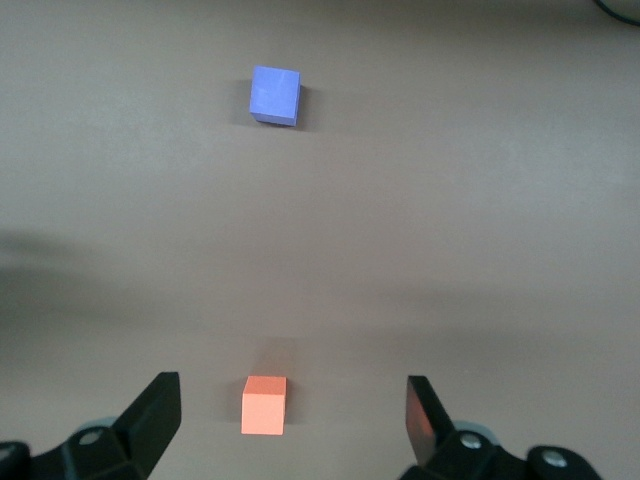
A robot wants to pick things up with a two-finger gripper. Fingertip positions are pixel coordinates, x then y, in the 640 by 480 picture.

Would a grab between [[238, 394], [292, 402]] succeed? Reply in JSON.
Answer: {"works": true}

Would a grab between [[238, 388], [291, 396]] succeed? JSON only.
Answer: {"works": true}

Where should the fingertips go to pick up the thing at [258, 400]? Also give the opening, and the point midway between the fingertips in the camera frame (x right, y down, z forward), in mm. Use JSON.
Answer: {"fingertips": [[238, 402], [291, 404]], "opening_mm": 80, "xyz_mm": [-88, 248, 591]}

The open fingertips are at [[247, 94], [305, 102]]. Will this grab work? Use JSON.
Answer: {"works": true}

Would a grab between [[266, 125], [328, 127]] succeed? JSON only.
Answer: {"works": false, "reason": "finger_hits_object"}

